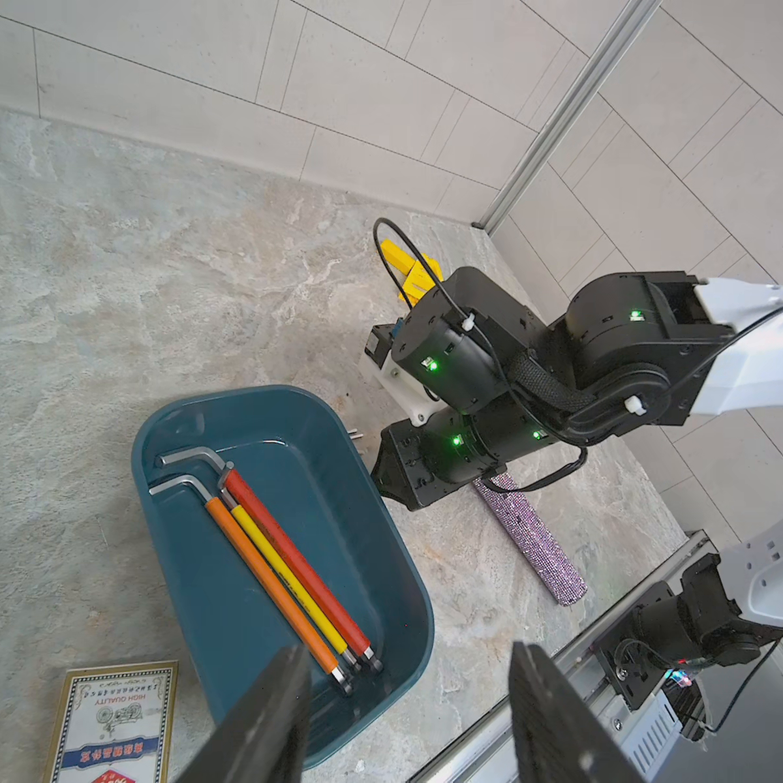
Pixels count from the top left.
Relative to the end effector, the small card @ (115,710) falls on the left.
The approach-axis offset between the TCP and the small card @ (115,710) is 9 centimetres.
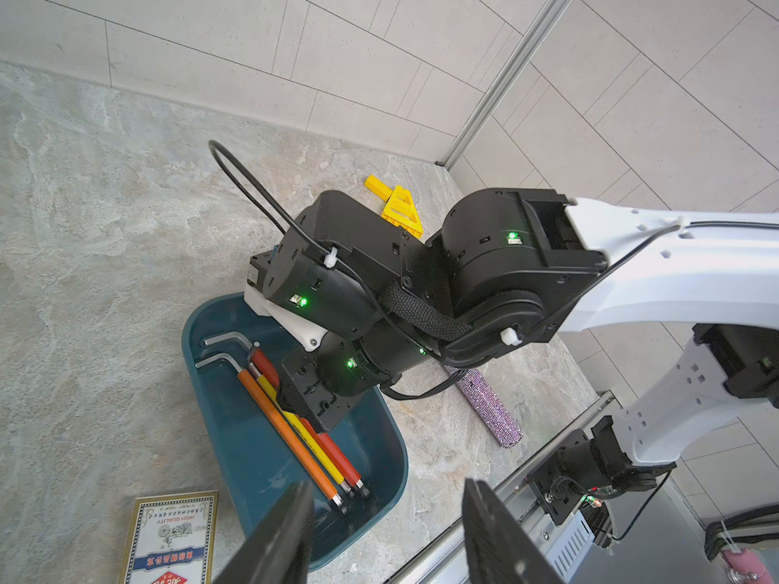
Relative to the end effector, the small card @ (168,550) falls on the left.
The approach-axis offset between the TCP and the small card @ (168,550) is 8 centimetres.
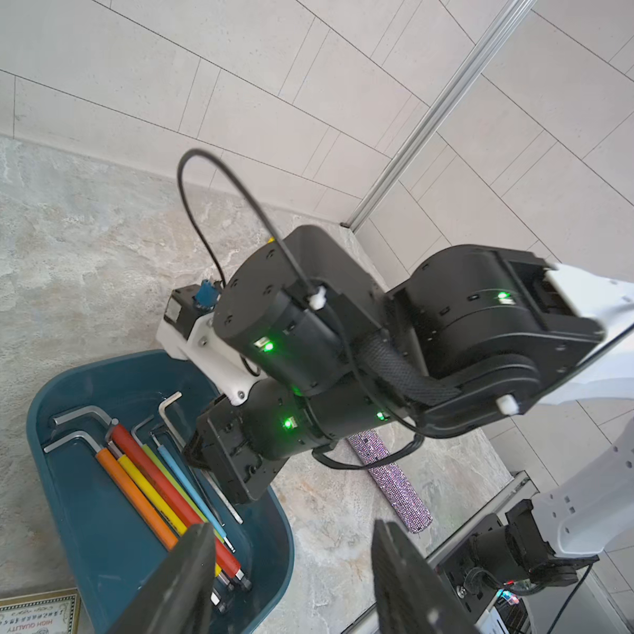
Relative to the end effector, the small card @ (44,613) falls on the left.
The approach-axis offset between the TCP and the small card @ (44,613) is 7 centimetres.
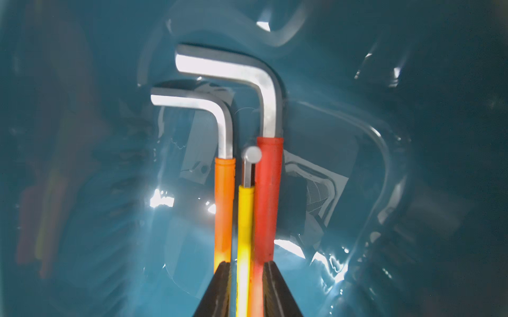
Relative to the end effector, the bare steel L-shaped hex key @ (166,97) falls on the left.
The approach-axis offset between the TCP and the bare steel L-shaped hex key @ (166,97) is 2 centimetres.
